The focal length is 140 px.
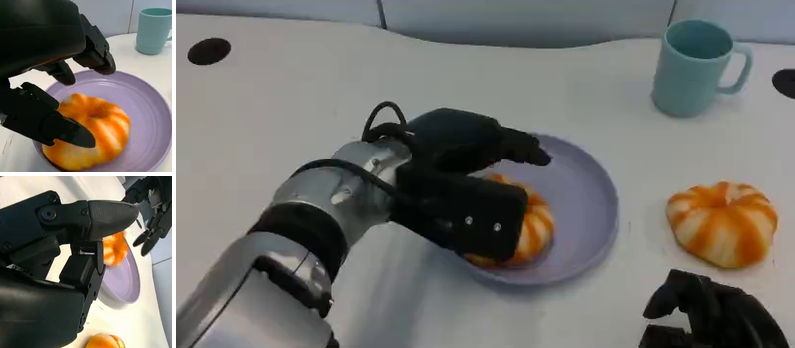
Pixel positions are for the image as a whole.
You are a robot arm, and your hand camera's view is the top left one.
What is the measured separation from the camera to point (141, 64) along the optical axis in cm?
31.1

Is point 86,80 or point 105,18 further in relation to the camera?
point 105,18

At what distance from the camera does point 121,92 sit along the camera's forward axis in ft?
0.798

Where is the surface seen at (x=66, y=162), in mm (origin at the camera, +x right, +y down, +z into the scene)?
(-19, 76, 138)

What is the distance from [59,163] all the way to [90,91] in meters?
0.134

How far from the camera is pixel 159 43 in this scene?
309mm

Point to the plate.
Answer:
(150,108)

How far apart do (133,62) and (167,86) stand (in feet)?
0.309

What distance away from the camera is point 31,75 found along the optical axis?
0.315 metres

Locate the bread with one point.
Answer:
[96,123]

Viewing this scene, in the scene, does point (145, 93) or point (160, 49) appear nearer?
point (145, 93)

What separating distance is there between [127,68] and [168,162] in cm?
18.8

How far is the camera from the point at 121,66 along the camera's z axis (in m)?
0.310

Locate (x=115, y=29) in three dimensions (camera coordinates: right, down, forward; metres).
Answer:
(0.088, -0.169, 0.417)

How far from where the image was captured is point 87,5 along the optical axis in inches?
14.05

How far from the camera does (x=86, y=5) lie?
1.172 ft

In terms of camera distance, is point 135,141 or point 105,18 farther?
point 105,18

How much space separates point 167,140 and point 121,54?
0.234 meters

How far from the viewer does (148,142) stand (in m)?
0.176
